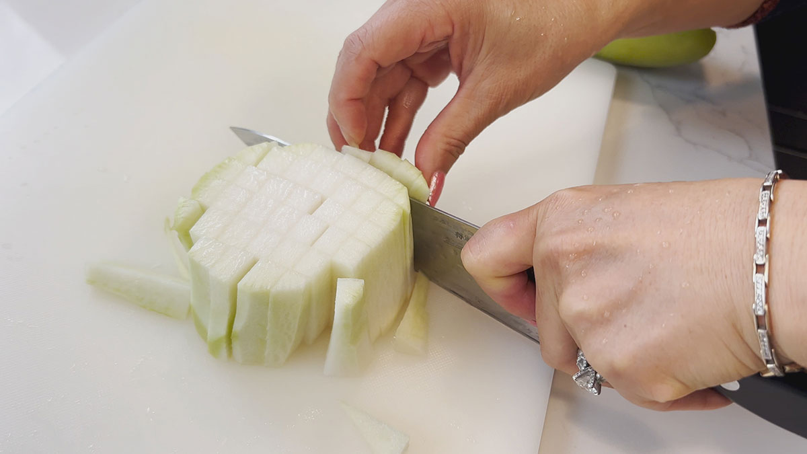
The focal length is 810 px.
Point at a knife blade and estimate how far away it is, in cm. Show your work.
Pixel: (436, 249)
Edges: (233, 126), (537, 332)
Size in the image = sqrt((537 - 233)^2 + (332 - 126)^2) = 367 px
Real size ≈ 14.1 cm
Depth = focal length * real size / size in the image = 810 * 14.1 / 367 = 31.1 cm
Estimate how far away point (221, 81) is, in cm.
39.1
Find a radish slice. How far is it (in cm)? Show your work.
Pixel: (142, 288)
Edges: (87, 270), (189, 303)
Size in the image = sqrt((189 - 87)^2 + (303 - 270)^2) = 107 px
Real size ≈ 4.2 cm
Depth = focal length * real size / size in the image = 810 * 4.2 / 107 = 31.8 cm
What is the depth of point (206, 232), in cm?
29.8
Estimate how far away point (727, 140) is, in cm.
40.5
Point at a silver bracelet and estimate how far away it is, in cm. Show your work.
Pixel: (762, 278)
Edges: (767, 173), (767, 376)
Size in the image = 376 - 173 = 203 px
Real size ≈ 5.3 cm
Depth = focal length * real size / size in the image = 810 * 5.3 / 203 = 21.1 cm
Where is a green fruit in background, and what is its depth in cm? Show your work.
Pixel: (661, 49)
Edges: (594, 56), (715, 40)
Size in the image = sqrt((715 - 594)^2 + (56 - 40)^2) = 122 px
Real size ≈ 6.1 cm
Depth = focal length * real size / size in the image = 810 * 6.1 / 122 = 40.5 cm
